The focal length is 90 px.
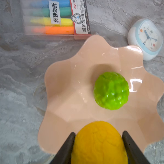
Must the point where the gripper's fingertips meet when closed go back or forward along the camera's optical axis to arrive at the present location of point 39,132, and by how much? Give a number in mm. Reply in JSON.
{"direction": "forward", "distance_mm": 49}

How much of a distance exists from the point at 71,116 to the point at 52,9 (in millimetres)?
217

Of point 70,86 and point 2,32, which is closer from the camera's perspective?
point 70,86

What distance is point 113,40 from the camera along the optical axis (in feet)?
0.816

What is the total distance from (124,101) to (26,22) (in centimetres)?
24.3

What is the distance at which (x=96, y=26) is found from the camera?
246 mm

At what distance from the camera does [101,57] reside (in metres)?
0.195

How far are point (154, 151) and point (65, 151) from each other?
12.17 inches

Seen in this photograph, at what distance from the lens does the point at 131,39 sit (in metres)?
0.230

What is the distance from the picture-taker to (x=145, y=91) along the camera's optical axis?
0.199m

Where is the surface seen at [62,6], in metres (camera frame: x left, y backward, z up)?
(0.040, -0.221, 0.157)

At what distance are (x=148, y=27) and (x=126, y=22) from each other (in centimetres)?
6.4

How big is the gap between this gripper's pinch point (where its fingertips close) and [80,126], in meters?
0.109

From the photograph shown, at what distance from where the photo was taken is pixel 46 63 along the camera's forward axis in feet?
0.721

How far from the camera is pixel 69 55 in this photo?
22.8 cm

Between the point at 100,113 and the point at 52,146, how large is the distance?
113mm

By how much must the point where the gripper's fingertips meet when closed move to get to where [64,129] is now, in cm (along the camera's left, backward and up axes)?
(4.7, -8.3, -2.7)

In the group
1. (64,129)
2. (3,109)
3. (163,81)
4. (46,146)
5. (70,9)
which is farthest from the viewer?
(163,81)

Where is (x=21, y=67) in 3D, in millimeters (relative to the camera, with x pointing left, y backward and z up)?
(119, -213, 27)

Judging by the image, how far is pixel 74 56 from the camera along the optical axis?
174 millimetres

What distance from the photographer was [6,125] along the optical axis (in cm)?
19.8

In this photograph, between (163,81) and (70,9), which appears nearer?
(70,9)

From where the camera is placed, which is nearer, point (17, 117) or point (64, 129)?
point (64, 129)

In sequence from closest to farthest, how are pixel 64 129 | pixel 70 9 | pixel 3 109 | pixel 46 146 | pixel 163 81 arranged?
pixel 46 146
pixel 64 129
pixel 3 109
pixel 70 9
pixel 163 81

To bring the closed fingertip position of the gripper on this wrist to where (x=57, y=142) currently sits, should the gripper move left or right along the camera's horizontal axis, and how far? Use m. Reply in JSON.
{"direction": "left", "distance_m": 0.054}

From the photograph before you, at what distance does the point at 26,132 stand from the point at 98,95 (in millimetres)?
154

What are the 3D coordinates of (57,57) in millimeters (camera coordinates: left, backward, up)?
(52, -224, 52)
